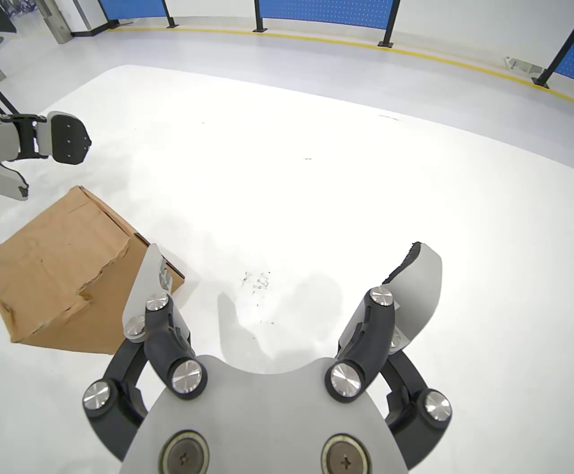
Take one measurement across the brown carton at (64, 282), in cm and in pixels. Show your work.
Physical size ~ 10.6 cm
Opposite edges: (47, 347), (88, 191)
Size in the image = sqrt((88 - 47)**2 + (347 - 191)**2) = 161 px
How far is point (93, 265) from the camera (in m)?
0.131
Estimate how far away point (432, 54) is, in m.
1.695
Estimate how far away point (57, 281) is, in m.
0.127
